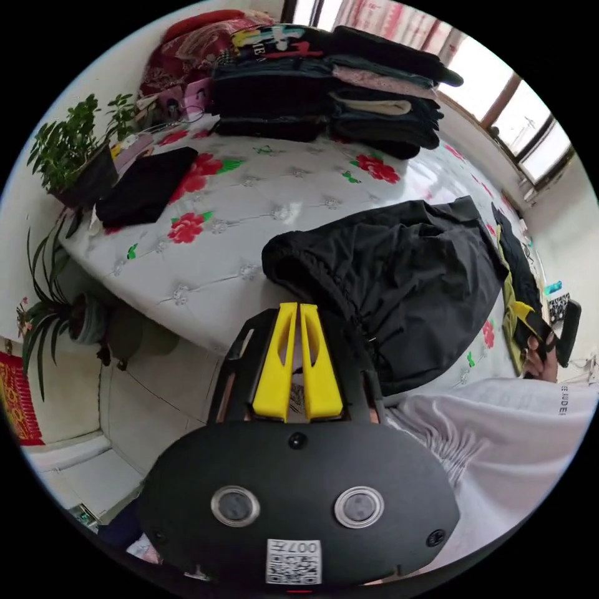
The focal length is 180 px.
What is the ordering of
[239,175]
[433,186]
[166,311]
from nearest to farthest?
[166,311] → [239,175] → [433,186]

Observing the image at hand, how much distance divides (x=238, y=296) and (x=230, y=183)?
27.5 centimetres

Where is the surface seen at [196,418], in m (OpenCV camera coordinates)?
(-0.671, 0.730, 0.855)

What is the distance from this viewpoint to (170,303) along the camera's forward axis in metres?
0.239

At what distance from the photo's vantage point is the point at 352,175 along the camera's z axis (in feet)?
1.216

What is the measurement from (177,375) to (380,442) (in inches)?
50.43

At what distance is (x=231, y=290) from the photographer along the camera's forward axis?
0.248 m

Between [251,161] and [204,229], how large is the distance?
24.1 centimetres

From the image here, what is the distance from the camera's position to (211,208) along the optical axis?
0.291m

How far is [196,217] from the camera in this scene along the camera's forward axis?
0.929 feet

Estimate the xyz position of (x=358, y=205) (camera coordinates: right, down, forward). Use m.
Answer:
(0.122, -0.212, 0.330)

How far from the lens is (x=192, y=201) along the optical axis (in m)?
0.294

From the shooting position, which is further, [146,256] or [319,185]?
[319,185]

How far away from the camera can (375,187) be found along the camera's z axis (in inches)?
14.51

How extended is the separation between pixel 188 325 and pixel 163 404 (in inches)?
45.72

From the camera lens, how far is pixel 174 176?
29.2 centimetres

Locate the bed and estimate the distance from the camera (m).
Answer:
(250,206), 0.299 m

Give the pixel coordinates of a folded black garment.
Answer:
(148, 183)

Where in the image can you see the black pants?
(407, 274)

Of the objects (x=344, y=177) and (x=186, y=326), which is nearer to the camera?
(x=186, y=326)
